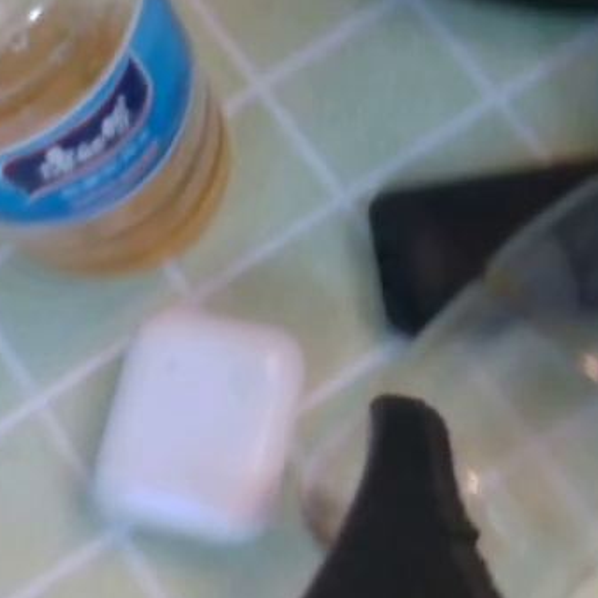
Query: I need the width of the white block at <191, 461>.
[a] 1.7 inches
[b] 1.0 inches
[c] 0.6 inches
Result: a
